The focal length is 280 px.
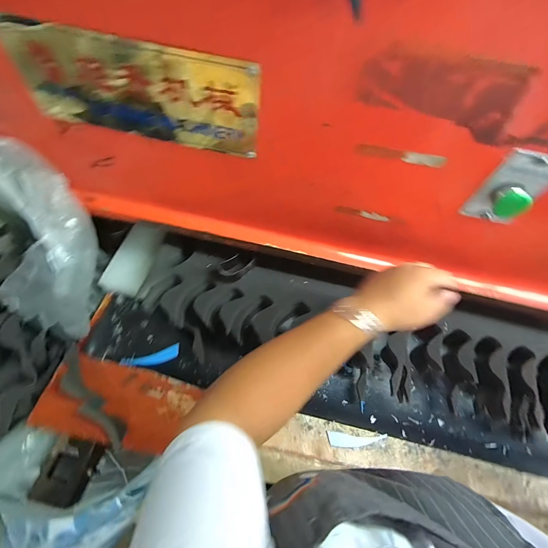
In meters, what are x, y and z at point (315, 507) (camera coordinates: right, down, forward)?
(0.031, 0.175, 0.209)

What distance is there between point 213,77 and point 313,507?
0.392 meters

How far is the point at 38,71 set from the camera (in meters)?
0.314

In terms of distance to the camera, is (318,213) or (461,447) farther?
(461,447)

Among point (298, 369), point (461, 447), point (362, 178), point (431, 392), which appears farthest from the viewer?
point (431, 392)

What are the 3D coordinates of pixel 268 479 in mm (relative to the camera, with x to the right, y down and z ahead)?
(-8, 288, 390)

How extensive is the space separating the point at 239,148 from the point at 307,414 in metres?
0.425

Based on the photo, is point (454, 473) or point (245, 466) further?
point (454, 473)

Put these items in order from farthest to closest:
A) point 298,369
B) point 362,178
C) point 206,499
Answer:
1. point 362,178
2. point 298,369
3. point 206,499

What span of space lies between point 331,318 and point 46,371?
492 millimetres

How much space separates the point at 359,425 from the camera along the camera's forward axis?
0.471m

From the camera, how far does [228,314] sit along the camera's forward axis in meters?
0.479

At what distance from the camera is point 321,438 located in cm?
45.5

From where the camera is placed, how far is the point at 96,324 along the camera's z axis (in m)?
0.526

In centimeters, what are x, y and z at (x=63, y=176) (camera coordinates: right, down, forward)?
(-33.7, -15.6, 44.6)

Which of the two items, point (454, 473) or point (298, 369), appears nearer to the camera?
point (298, 369)

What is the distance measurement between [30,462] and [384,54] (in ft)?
2.457

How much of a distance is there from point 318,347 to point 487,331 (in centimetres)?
69.8

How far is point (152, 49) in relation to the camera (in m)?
0.271

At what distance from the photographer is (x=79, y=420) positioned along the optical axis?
428mm

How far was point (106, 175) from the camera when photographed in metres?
0.427

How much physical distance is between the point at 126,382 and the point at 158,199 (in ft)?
1.003

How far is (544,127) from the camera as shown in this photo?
25.9 centimetres
